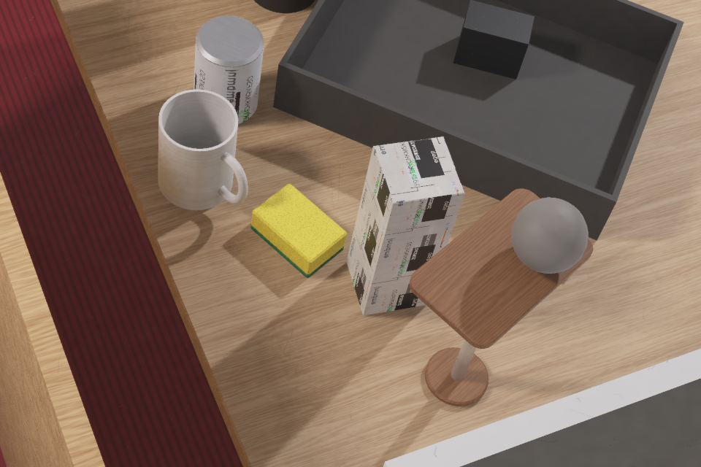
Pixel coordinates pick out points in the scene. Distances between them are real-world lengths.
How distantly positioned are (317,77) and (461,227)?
23.1 centimetres

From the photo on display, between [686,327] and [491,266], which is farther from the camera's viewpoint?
[686,327]

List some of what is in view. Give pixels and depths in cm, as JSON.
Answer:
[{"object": "box", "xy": [401, 220], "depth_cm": 123.9}, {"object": "ball", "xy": [549, 235], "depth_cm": 111.9}]

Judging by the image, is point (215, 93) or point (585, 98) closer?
point (215, 93)

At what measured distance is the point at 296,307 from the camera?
1374mm

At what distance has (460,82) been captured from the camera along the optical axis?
5.168 feet

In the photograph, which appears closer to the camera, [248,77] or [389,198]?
[389,198]

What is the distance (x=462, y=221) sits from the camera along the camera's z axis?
1464mm

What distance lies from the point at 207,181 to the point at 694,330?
54.9 centimetres

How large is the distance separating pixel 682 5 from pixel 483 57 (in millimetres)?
313

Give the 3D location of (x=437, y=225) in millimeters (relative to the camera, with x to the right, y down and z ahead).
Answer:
(84, -8, 1263)

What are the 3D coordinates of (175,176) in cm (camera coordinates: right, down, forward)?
(-18.4, -6.0, 138.4)

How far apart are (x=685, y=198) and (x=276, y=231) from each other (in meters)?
0.488

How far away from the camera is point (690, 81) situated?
5.343ft

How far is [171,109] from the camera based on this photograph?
1384 millimetres

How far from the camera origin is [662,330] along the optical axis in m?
1.416

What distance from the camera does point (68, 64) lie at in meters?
2.565

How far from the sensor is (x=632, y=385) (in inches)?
34.97
